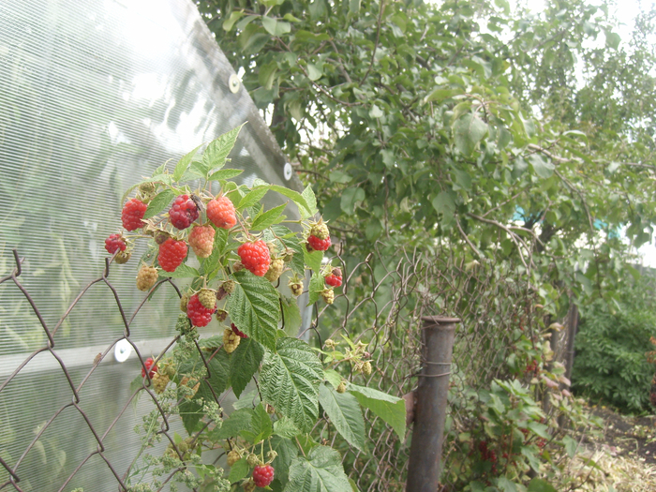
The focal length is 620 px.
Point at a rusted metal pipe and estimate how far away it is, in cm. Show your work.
Position in the image: (430, 404)
Endpoints: (421, 490), (439, 316)
Size in pixels = √((439 - 421)² + (490 - 316)²) = 175 px
Physical size ≈ 32.0 cm
Depth = focal length · physical size / size in pixels = 620 · 32.0 / 175 = 113.4 cm
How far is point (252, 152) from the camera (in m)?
1.108
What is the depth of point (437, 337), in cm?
112.6
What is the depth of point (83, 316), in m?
0.751
